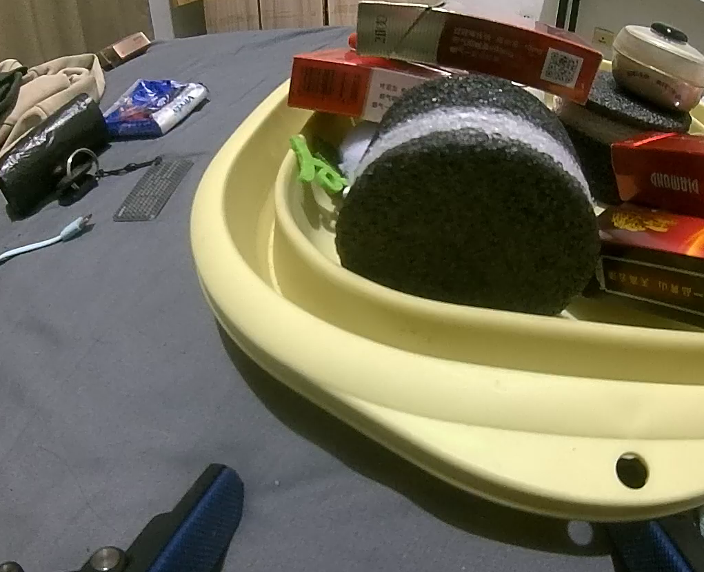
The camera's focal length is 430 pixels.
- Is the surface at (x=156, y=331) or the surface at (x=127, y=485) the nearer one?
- In this photo, of the surface at (x=156, y=331) and the surface at (x=127, y=485), the one closer to the camera is the surface at (x=127, y=485).
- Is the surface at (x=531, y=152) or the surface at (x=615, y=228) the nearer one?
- In this photo, of the surface at (x=531, y=152) and the surface at (x=615, y=228), the one closer to the camera is the surface at (x=531, y=152).
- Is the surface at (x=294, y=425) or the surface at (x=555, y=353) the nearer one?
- In this photo, of the surface at (x=294, y=425) and the surface at (x=555, y=353), the one closer to the camera is the surface at (x=555, y=353).
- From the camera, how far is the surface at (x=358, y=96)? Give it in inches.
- The surface at (x=358, y=96) sits 6.2 inches from the camera.
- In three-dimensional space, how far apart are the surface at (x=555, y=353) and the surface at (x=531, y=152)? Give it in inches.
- Between the surface at (x=555, y=353) and the surface at (x=531, y=152), the distance is 1.9 inches.
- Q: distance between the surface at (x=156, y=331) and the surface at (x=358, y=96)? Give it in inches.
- The direct distance between the surface at (x=156, y=331) and the surface at (x=358, y=96) works out to 4.6 inches.
